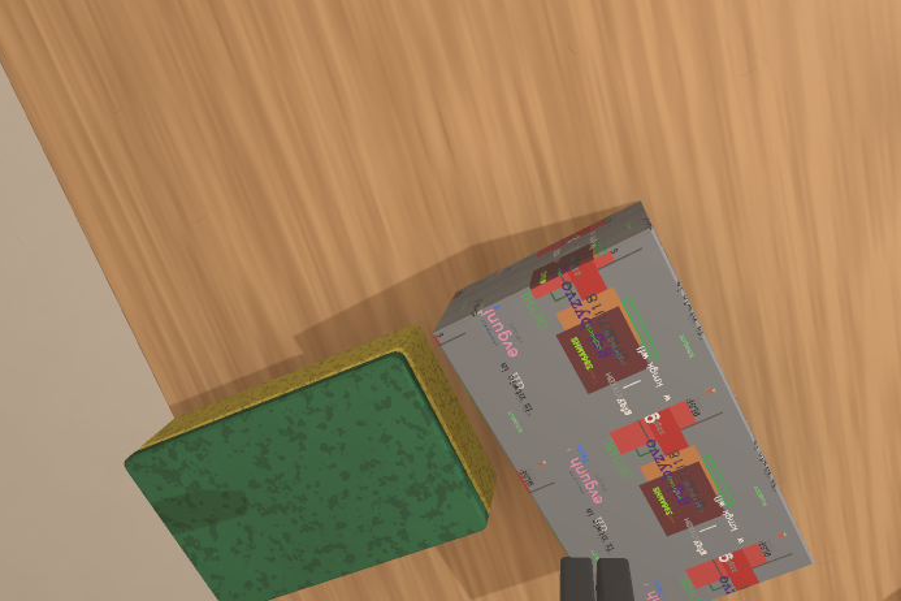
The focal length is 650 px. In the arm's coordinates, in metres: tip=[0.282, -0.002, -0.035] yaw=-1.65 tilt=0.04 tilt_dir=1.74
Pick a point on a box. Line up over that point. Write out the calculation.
Box: at (622, 414)
Where the gripper would land: (590, 413)
Error right in the picture ~ 0.009 m
Error up in the picture ~ 0.001 m
Picture right, in the arm's axes = (cos(yaw), sin(yaw)) = (cos(-1.65), sin(-1.65)) = (-0.079, -0.997)
Picture up, in the arm's axes = (-sin(yaw), cos(yaw)) = (0.997, -0.079)
Move = error right * picture right + error up * picture up = 0.009 * (-0.079, -0.997) + 0.001 * (0.997, -0.079) = (0.000, -0.009) m
New position = tip + move = (0.282, -0.002) + (0.000, -0.009) = (0.282, -0.011) m
Distance to move = sqrt(0.000**2 + (-0.009)**2) = 0.009 m
Already lined up (within 0.02 m)? 0.009 < 0.02, so yes
